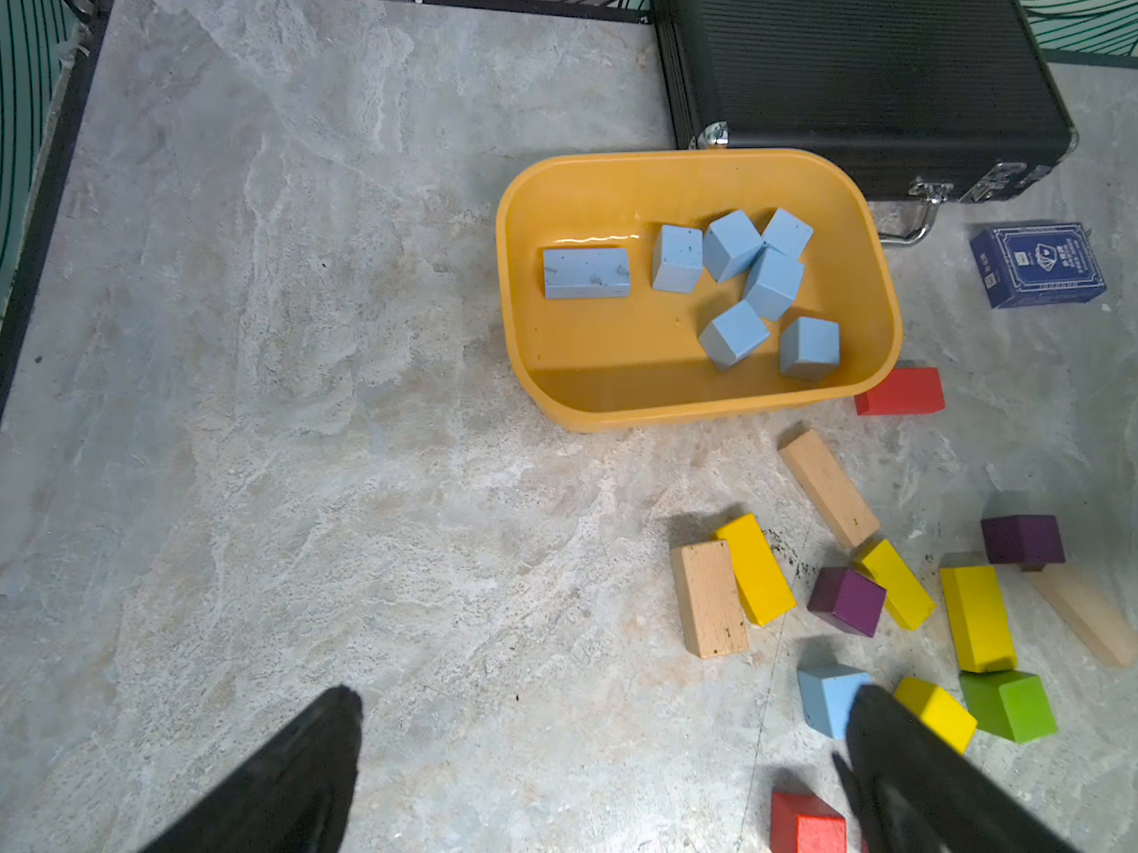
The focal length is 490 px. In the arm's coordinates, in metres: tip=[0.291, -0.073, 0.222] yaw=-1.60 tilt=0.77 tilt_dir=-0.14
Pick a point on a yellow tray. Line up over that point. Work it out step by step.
Yellow tray: pixel (699, 159)
Where the gripper would land: (563, 618)
Gap right in the picture ≈ 0.080 m
Gap up in the picture ≈ 0.267 m
Picture right, in the arm's axes = (cos(yaw), sin(yaw)) = (cos(-1.60), sin(-1.60)) = (-0.029, -1.000)
Picture up, in the arm's axes = (-sin(yaw), cos(yaw)) = (1.000, -0.029)
Move = gap right · picture right + gap up · picture up = 0.080 · (-0.029, -1.000) + 0.267 · (1.000, -0.029) = (0.265, -0.088) m
New position = tip + move = (0.291, -0.073) + (0.265, -0.088) = (0.556, -0.161) m
Length of the move = √(0.265² + (-0.088)²) = 0.279 m
Already lined up (within 0.02 m)? 0.279 ≥ 0.02, so no
